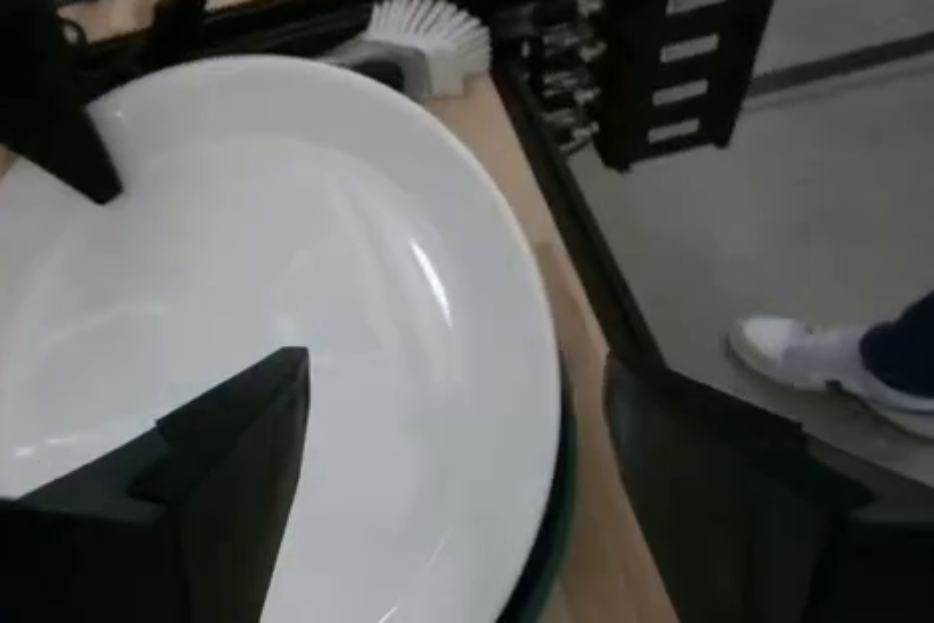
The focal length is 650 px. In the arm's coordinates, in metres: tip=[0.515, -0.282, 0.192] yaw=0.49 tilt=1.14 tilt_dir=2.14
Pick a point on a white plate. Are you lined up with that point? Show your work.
White plate: at (309, 225)
Going straight down, the gripper lands at: (502, 601)
Error right in the picture ≈ -0.057 m
Error up in the picture ≈ 0.127 m
Picture right, in the arm's axes = (cos(yaw), sin(yaw)) = (cos(0.49), sin(0.49)) = (0.882, 0.471)
Picture up, in the arm's axes = (-sin(yaw), cos(yaw)) = (-0.471, 0.882)
Move = error right · picture right + error up · picture up = -0.057 · (0.882, 0.471) + 0.127 · (-0.471, 0.882) = (-0.110, 0.085) m
Goal = tip + move = (0.515, -0.282) + (-0.110, 0.085) = (0.405, -0.197) m
Distance to move = √((-0.110)² + 0.085²) = 0.139 m
Lined up (within 0.02 m)? 0.139 ≥ 0.02, so no
